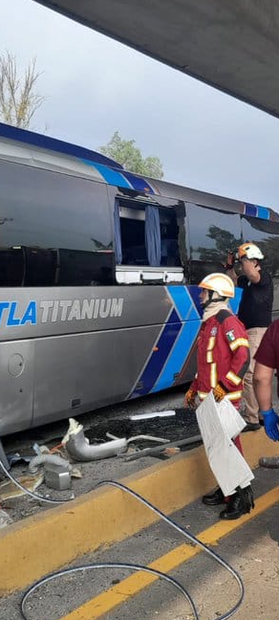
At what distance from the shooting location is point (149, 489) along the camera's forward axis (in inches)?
177

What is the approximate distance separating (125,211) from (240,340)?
12.5 ft

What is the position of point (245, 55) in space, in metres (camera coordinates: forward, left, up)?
(6.37, -1.07, 2.56)

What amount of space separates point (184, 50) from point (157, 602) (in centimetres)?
509

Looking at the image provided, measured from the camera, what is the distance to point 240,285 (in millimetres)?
7602

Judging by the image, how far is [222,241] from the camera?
1033cm

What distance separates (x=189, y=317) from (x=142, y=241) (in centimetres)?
145

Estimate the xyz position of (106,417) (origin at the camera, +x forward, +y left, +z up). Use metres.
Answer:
(8.28, 0.44, -1.43)

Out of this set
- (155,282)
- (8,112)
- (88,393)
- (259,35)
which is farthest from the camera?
(8,112)

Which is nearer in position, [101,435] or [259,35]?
[259,35]

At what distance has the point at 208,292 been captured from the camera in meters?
4.81

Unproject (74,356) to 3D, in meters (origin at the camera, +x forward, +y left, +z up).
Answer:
(6.84, 0.72, -0.51)

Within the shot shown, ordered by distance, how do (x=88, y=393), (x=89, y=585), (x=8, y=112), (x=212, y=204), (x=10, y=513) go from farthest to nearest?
(x=8, y=112) → (x=212, y=204) → (x=88, y=393) → (x=10, y=513) → (x=89, y=585)

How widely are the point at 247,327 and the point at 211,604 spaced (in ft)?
14.3

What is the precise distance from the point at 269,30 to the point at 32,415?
4.34 m

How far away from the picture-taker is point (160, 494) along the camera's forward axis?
459cm

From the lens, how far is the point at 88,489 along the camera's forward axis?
5124mm

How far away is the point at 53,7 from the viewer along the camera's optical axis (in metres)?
5.36

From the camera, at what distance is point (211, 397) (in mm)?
4535

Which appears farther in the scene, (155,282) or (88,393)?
(155,282)

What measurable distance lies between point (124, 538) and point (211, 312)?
1768 millimetres

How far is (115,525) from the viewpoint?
4095mm

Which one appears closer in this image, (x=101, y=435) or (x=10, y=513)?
(x=10, y=513)
